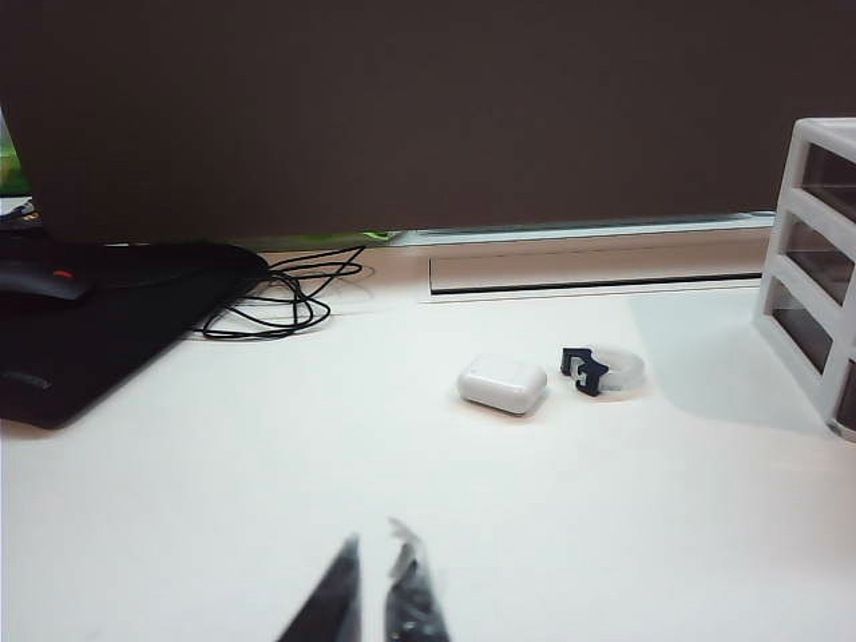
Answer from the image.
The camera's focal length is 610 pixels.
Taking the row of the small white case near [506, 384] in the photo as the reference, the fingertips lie below it.
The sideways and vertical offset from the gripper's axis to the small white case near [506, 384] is 5.0 centimeters to the right and 14.7 centimeters down.
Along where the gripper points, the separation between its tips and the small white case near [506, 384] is 26.2 centimeters.
